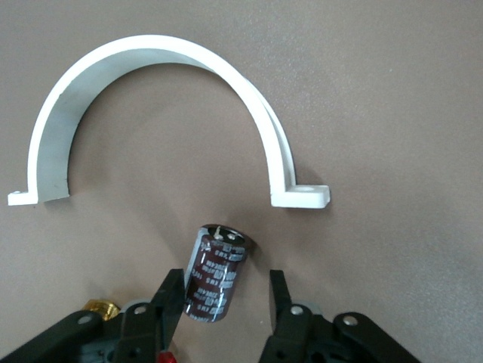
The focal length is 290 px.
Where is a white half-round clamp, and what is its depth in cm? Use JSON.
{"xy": [151, 57], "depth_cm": 16.5}
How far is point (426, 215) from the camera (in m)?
0.15
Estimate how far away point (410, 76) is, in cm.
14.3
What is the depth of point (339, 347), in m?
0.10
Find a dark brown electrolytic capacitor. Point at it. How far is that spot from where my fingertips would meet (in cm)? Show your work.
Where the fingertips would meet: at (225, 295), depth ≈ 16.4 cm
Dark brown electrolytic capacitor: at (217, 272), depth ≈ 15.0 cm
Forward = object depth - fingertip depth = 15.0 - 16.4 = -1.4 cm
Right of the fingertips ≈ -0.3 cm
Down from the fingertips ≈ -1.7 cm
Distance = √(forward² + right² + down²) = √((-1.4)² + (-0.3)² + (-1.7)²) = 2.2 cm
